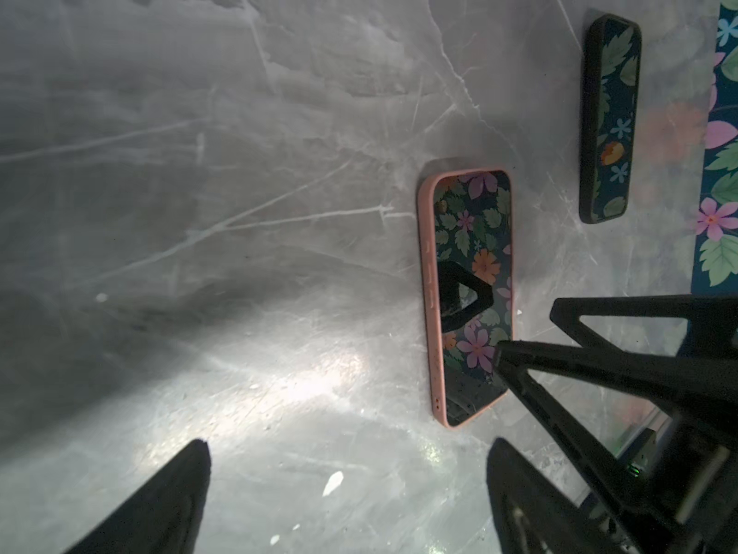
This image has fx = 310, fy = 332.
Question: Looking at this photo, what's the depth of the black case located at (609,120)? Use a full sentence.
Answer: The black case located at (609,120) appears at a camera distance of 26.8 cm.

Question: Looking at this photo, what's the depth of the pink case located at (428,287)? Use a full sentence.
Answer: The pink case located at (428,287) appears at a camera distance of 18.4 cm.

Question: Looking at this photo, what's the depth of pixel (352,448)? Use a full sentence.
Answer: Pixel (352,448) appears at a camera distance of 17.0 cm.

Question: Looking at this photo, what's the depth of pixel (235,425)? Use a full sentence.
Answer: Pixel (235,425) appears at a camera distance of 13.2 cm.

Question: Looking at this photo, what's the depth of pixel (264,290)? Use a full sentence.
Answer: Pixel (264,290) appears at a camera distance of 13.3 cm.

